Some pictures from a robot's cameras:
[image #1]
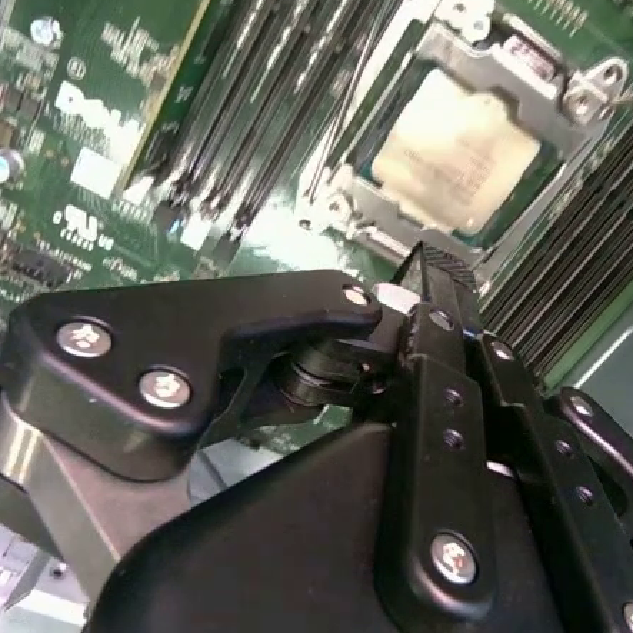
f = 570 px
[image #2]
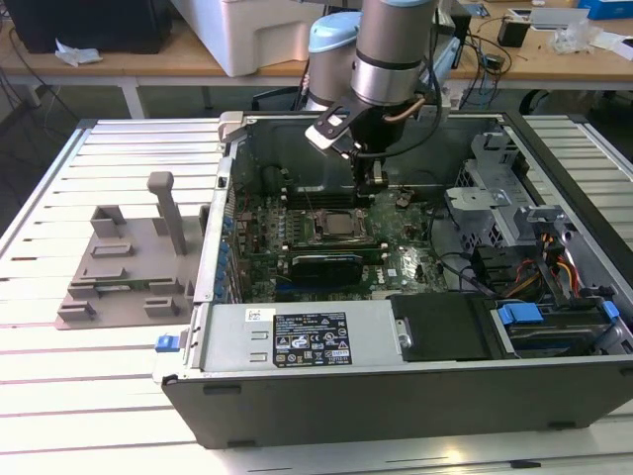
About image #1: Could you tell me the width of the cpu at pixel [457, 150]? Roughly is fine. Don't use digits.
two inches
